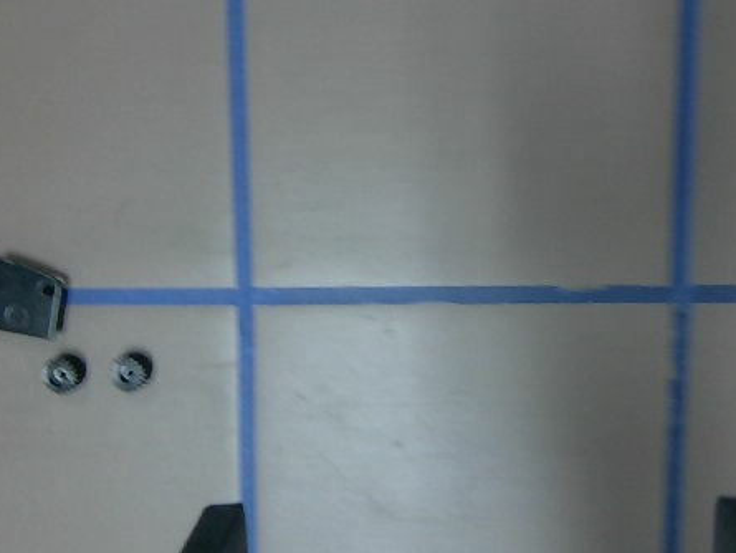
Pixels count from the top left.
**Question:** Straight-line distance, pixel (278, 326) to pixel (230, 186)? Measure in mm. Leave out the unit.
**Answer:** 84

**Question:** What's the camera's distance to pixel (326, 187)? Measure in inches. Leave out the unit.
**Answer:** 16.8

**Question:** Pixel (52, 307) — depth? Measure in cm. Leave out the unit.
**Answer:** 45.1

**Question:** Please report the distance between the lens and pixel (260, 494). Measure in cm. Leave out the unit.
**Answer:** 45.8

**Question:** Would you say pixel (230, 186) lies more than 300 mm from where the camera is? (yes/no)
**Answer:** yes

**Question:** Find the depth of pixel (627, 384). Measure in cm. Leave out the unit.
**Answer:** 41.8

